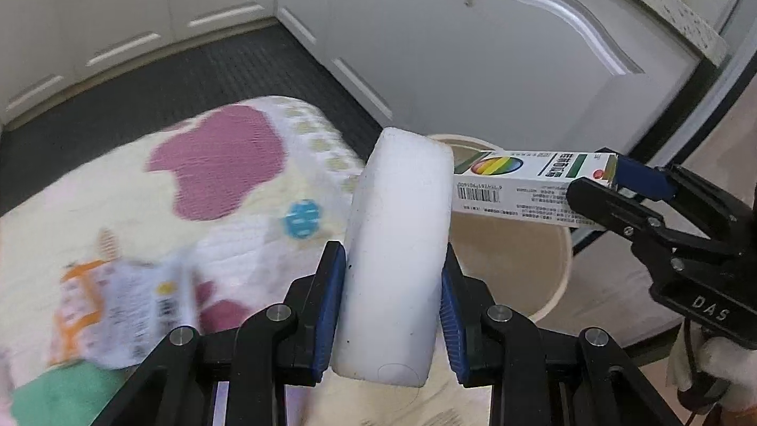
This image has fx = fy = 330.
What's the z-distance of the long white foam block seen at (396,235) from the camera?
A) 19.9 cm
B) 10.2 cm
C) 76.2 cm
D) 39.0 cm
B
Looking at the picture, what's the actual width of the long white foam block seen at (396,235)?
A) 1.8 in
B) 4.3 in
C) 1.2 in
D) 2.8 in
C
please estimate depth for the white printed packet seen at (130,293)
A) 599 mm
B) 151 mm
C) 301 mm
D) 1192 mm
B
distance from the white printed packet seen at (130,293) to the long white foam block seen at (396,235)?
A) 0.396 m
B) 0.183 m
B
